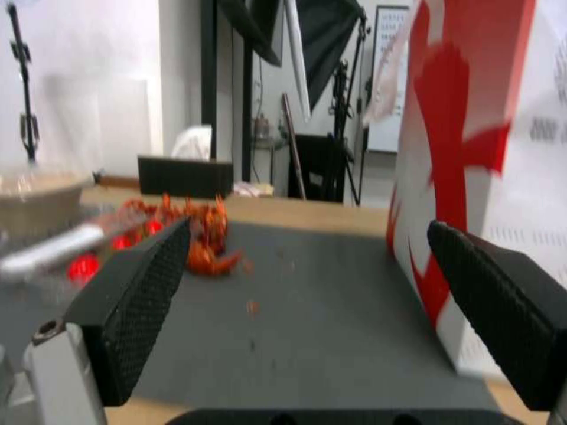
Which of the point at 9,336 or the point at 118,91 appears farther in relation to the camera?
the point at 118,91

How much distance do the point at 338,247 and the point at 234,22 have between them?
0.785 metres

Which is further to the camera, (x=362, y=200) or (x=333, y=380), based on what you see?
(x=362, y=200)

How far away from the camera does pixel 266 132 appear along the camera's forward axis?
196.7 centimetres

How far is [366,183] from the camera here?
9.158ft

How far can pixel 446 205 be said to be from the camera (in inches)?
10.94

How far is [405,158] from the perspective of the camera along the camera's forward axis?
0.395 metres

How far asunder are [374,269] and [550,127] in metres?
0.250

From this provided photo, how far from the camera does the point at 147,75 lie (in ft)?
2.705

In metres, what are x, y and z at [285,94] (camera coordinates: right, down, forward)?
(0.002, -0.835, 2.667)

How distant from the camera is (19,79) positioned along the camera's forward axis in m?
0.869

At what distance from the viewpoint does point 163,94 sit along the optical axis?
851 millimetres

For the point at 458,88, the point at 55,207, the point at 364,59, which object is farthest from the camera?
the point at 364,59

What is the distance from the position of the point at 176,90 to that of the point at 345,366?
866 mm

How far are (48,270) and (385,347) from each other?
1.333ft

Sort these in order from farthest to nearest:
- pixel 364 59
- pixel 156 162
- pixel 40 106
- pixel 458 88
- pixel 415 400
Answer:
pixel 364 59 → pixel 40 106 → pixel 156 162 → pixel 458 88 → pixel 415 400

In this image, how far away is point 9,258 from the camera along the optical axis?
35.6 cm

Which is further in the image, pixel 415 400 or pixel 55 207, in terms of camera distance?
pixel 55 207

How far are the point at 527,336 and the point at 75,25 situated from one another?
1.093 m

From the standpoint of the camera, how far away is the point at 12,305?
1.015 ft

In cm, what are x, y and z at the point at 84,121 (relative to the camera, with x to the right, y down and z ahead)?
(-61.9, -21.3, 87.2)

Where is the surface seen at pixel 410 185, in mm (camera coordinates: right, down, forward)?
(163, -27, 371)

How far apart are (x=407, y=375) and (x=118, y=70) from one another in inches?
36.79
